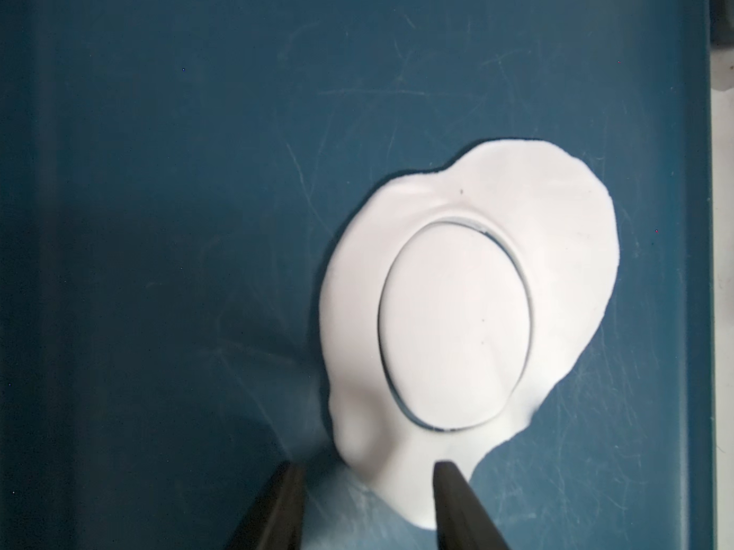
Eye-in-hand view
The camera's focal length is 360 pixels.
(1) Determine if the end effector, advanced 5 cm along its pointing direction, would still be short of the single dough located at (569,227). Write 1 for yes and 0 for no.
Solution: 1
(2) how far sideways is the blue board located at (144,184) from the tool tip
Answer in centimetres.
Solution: I need to move sideways to line up with the blue board located at (144,184), and the move is 5.6 cm left.
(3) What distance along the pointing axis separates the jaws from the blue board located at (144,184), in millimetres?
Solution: Looking down the gripper's axis, the fingertips are behind the blue board located at (144,184) by 25 mm.
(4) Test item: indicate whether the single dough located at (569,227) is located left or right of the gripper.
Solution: Measured against the claw, the single dough located at (569,227) lies right.
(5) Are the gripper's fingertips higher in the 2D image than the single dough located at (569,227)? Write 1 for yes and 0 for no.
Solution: 0.
